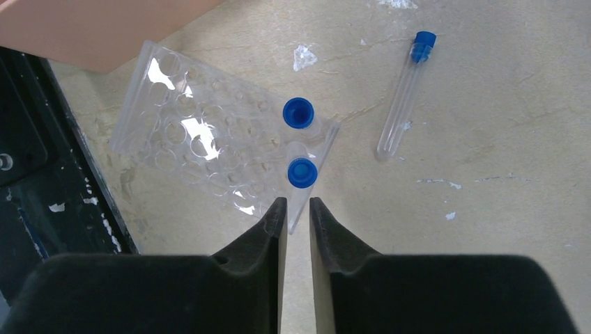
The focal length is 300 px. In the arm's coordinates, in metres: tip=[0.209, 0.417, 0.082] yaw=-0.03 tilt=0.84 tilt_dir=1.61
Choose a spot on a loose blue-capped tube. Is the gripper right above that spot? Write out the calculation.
Loose blue-capped tube: at (400, 112)
Where the gripper would land: (307, 186)
Offset right in the image: about 0.064 m
Offset up in the image: about 0.052 m
Image right, in the arm's axes = (cos(yaw), sin(yaw)) = (cos(-0.03), sin(-0.03)) = (1.000, -0.030)
Image up, in the arm's axes = (-sin(yaw), cos(yaw)) = (0.030, 1.000)
Move = offset right * image right + offset up * image up = 0.064 * (1.000, -0.030) + 0.052 * (0.030, 1.000) = (0.066, 0.050) m
New position = tip + move = (0.209, 0.417) + (0.066, 0.050) = (0.275, 0.467) m
Length of the move = sqrt(0.066^2 + 0.050^2) = 0.083 m
Lined up (within 0.02 m)? 0.083 >= 0.02, so no
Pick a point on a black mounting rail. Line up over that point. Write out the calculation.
Black mounting rail: at (42, 175)
Where the gripper would land: (307, 186)
Offset right in the image: about -0.209 m
Offset up in the image: about 0.009 m
Image right, in the arm's axes = (cos(yaw), sin(yaw)) = (cos(-0.03), sin(-0.03)) = (1.000, -0.030)
Image up, in the arm's axes = (-sin(yaw), cos(yaw)) = (0.030, 1.000)
Move = offset right * image right + offset up * image up = -0.209 * (1.000, -0.030) + 0.009 * (0.030, 1.000) = (-0.209, 0.015) m
New position = tip + move = (0.209, 0.417) + (-0.209, 0.015) = (0.000, 0.432) m
Length of the move = sqrt((-0.209)^2 + 0.015^2) = 0.210 m
Already lined up (within 0.02 m)? 0.210 >= 0.02, so no
